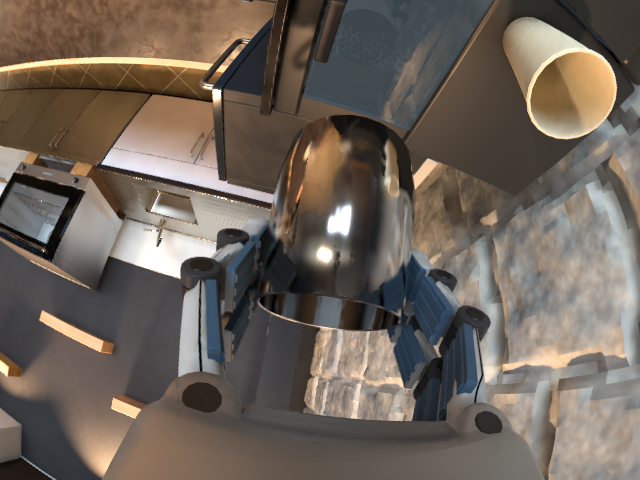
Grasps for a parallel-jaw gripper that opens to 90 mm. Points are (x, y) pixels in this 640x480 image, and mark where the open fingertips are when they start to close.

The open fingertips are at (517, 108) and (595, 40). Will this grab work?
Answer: Yes

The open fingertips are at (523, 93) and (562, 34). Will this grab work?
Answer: No

